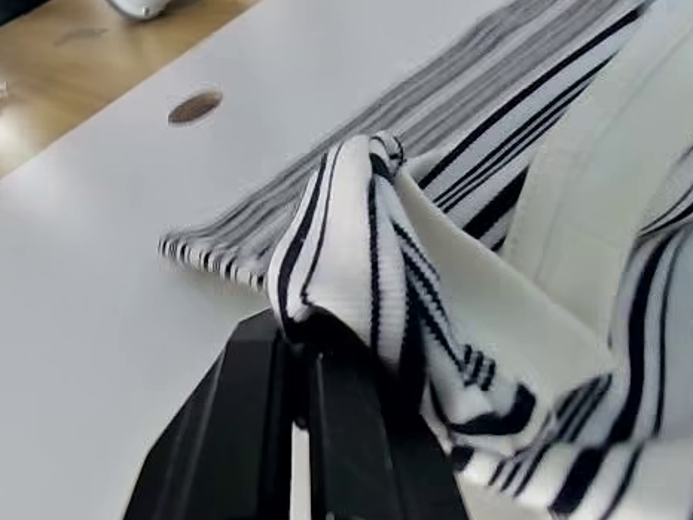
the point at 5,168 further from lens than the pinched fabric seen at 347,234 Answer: yes
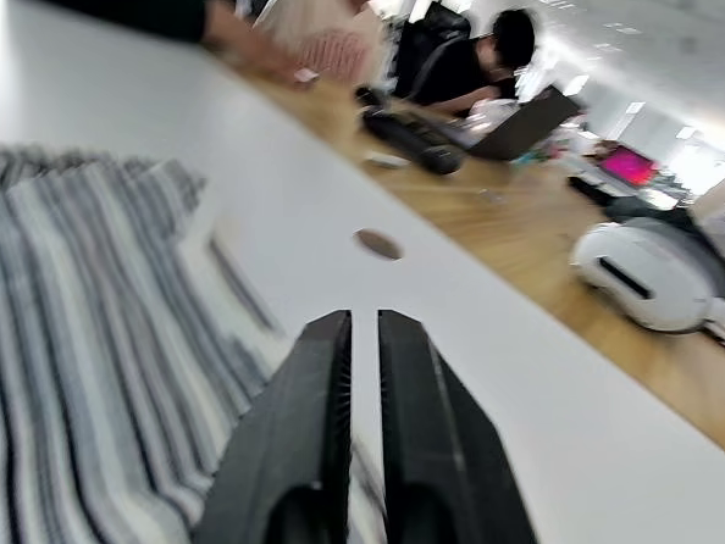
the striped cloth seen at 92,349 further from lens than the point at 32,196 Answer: no
